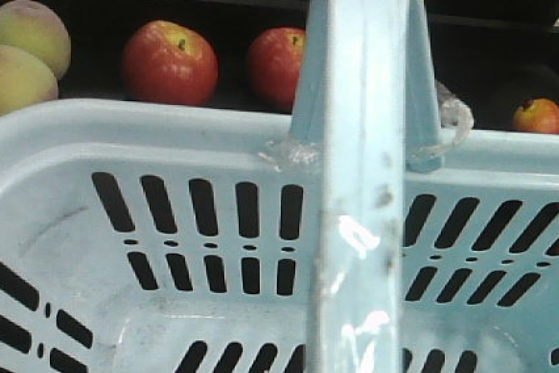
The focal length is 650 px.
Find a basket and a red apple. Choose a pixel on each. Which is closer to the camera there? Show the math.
Basket: pixel (137, 289), depth ~ 31.1 cm
Red apple: pixel (169, 63), depth ~ 62.6 cm
Depths: 31.1 < 62.6
Answer: basket
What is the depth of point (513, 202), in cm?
24.5
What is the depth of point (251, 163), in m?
0.220
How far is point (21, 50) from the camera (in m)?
0.561
